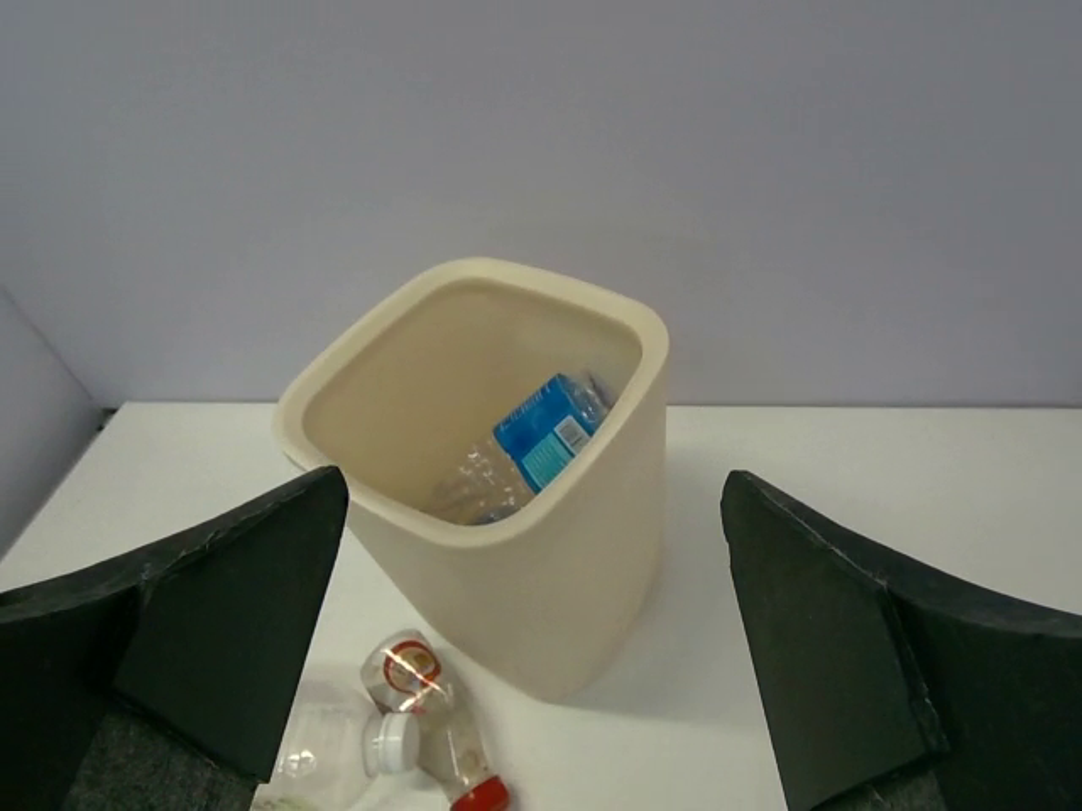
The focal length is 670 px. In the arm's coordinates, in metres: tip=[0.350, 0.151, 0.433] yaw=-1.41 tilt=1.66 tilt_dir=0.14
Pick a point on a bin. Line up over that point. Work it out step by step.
Bin: pixel (538, 590)
Where the gripper would land: below the image
Offset right in the image ≈ -0.044 m
Offset up in the image ≈ 0.095 m
Image right, in the arm's axes = (cos(yaw), sin(yaw)) = (cos(-1.41), sin(-1.41)) = (0.160, -0.987)
Image up, in the arm's axes = (-sin(yaw), cos(yaw)) = (0.987, 0.160)
Move = offset right × image right + offset up × image up = -0.044 × (0.160, -0.987) + 0.095 × (0.987, 0.160) = (0.087, 0.059) m
New position = tip + move = (0.350, 0.151) + (0.087, 0.059) = (0.437, 0.210) m
Length of the move = √(0.087² + 0.059²) = 0.105 m
Lined up to begin with (within 0.02 m)? 0.105 ≥ 0.02, so no
